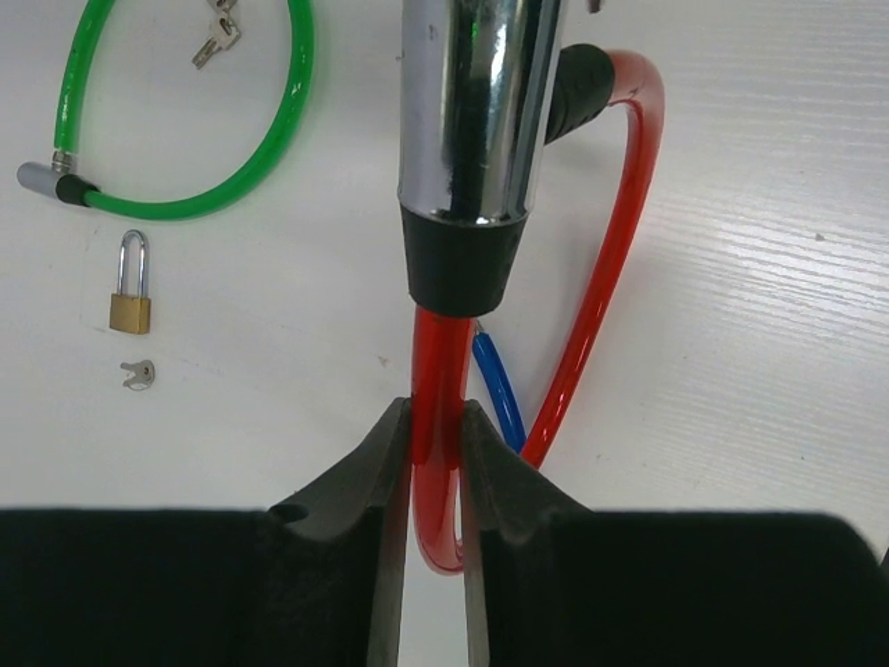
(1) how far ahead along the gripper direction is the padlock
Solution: about 17.9 cm
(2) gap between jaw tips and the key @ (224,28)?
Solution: about 31.5 cm
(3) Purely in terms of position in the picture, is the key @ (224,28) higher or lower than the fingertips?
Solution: higher
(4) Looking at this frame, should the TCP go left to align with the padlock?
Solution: yes
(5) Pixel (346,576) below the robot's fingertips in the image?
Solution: yes
